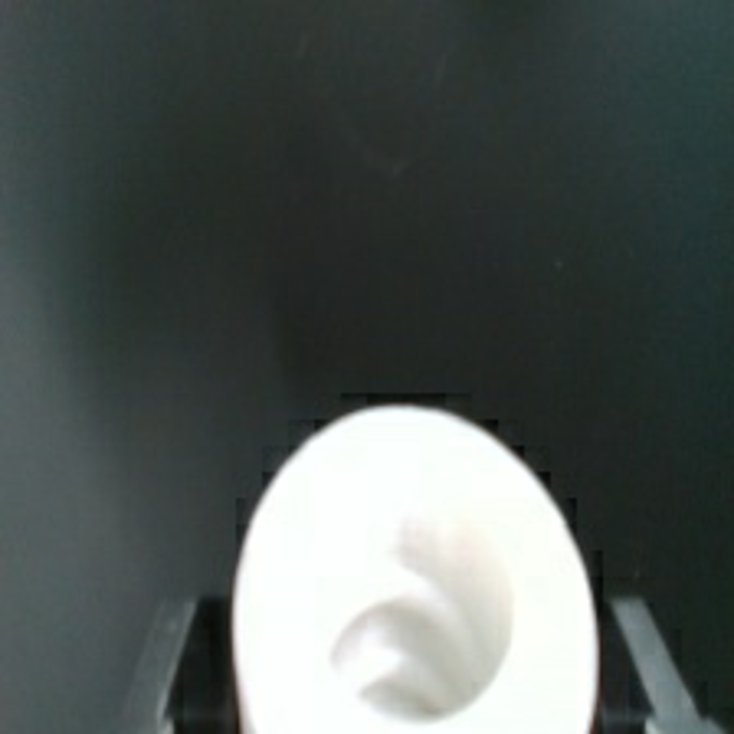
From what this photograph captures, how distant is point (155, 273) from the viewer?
4.26 inches

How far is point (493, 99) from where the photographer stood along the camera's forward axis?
11.0 centimetres

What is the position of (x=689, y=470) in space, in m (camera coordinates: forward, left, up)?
(0.130, -0.079, -0.015)

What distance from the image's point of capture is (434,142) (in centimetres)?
11.0

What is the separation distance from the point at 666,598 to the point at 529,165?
0.248 feet

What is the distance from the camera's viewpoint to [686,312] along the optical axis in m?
0.123

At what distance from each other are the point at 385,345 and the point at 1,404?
3.19 inches

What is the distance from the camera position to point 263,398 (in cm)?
11.5

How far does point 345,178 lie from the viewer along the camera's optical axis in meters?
0.109

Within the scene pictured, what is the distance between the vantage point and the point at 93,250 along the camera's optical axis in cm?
10.6

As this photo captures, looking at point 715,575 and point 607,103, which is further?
point 715,575

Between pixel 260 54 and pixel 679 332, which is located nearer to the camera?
pixel 260 54

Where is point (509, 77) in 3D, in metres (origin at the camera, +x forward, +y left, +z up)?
(0.110, -0.029, 0.034)

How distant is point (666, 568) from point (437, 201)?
8.2 centimetres

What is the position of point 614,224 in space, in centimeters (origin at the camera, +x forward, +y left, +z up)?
(11.8, -5.5, 1.7)

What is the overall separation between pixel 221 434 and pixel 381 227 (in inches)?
1.73

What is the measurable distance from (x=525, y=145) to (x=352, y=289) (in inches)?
1.64

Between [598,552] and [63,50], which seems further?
[598,552]

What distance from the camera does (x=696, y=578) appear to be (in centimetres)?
13.5

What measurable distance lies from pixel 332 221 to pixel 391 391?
0.084 ft

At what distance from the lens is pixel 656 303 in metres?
0.122
